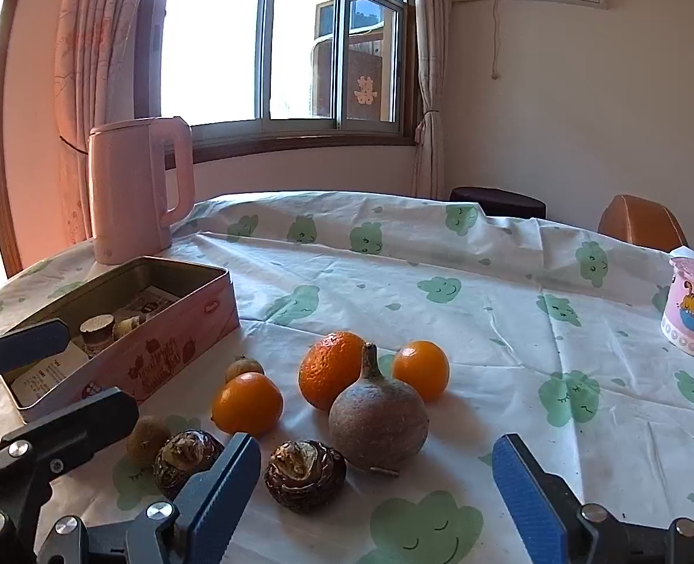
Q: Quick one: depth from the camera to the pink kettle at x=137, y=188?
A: I'd estimate 454 mm.
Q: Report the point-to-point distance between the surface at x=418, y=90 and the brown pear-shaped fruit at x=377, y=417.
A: 2473 mm or so.
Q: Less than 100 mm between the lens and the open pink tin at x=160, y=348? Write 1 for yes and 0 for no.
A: 0
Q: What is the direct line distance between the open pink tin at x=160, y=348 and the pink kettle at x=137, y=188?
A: roughly 344 mm
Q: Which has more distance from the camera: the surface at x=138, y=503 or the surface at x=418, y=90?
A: It's the surface at x=418, y=90.
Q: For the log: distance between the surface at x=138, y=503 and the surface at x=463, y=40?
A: Around 2881 mm.
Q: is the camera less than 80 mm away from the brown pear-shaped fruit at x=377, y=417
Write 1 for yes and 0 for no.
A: 0
